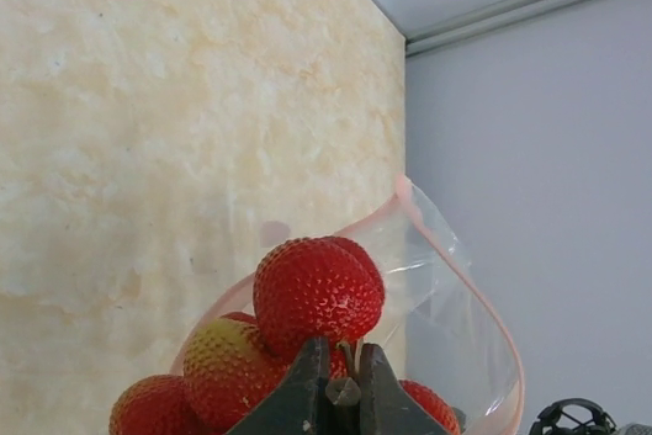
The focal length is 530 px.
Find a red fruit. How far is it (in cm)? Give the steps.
Location: (318, 298)
Opposite edges: (255, 310), (375, 275)
Size in the image = sqrt((375 - 255)^2 + (310 - 275)^2) = 125 px
Physical size ≈ 3.8 cm
Depth = focal length * physical size / size in the image = 530 * 3.8 / 125 = 16.1 cm
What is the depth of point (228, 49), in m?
0.467
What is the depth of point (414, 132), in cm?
82.5
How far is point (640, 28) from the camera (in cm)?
66.9
